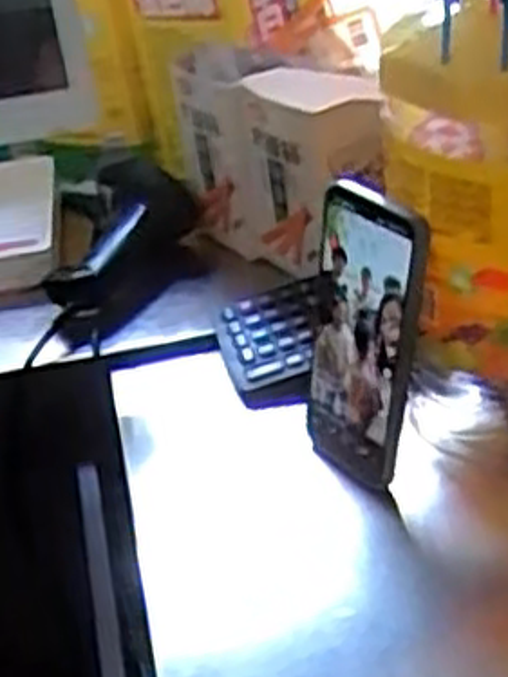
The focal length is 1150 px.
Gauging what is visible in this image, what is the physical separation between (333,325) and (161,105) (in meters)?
0.351

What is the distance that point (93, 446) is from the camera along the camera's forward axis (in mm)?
805

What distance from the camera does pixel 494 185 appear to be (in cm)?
55.0

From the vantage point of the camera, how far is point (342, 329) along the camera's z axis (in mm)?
637

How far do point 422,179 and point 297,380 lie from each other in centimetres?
19.3

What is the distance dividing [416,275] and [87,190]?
455 millimetres

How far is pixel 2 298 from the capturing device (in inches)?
33.15

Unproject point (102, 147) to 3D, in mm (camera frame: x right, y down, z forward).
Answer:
(-122, -153, 965)

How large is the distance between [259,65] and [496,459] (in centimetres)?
31.0

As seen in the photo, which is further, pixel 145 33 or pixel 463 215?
pixel 145 33

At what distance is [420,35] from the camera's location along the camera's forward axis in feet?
1.894

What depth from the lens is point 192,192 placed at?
86.1 centimetres

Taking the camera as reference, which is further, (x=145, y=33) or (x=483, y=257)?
(x=145, y=33)

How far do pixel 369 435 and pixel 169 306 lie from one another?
0.227 meters

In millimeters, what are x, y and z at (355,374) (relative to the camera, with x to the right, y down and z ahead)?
(56, 20, 639)

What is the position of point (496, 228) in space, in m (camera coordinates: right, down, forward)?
(0.118, -0.053, 0.560)

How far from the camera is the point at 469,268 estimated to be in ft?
1.893

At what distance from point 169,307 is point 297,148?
14.4 cm

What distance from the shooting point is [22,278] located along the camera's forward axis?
841 mm

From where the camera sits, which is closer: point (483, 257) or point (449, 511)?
point (483, 257)

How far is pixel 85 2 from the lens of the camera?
2.908ft

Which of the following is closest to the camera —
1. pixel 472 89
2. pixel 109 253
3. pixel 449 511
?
pixel 472 89

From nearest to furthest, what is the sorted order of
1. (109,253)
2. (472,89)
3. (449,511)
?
(472,89) < (449,511) < (109,253)
